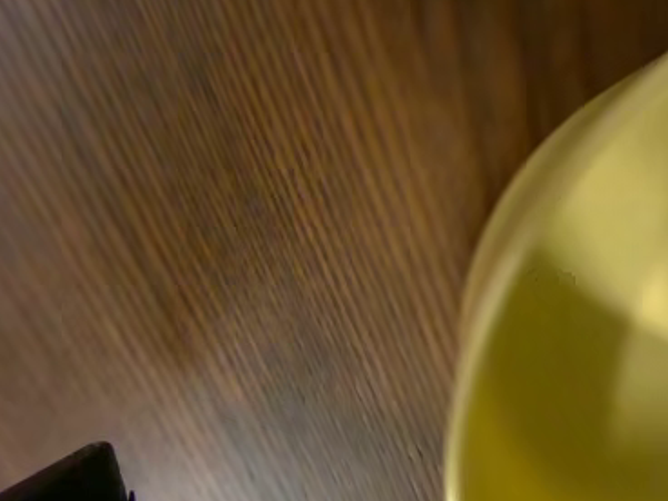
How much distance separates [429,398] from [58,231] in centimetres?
7.6

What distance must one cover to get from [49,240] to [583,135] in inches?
3.82

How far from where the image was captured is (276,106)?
10.5 cm

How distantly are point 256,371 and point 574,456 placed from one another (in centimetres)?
6.6

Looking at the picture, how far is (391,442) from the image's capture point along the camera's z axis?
122 mm

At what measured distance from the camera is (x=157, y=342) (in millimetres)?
116

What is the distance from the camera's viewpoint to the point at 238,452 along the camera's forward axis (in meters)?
0.12

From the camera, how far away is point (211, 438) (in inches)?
4.77

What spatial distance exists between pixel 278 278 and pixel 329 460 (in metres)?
0.04

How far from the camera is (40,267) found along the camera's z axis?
0.11m

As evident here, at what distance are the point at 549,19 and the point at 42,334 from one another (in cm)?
10.8

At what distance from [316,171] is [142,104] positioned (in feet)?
0.10

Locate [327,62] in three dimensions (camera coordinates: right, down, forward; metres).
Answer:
(-0.001, -0.032, 0.103)

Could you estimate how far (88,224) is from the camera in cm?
11.1

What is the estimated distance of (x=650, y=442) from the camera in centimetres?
11.5

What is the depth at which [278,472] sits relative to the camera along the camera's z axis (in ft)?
0.41

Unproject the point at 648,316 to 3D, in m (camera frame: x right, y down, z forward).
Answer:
(0.063, 0.013, 0.110)

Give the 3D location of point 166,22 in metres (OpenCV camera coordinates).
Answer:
(-0.027, -0.037, 0.102)
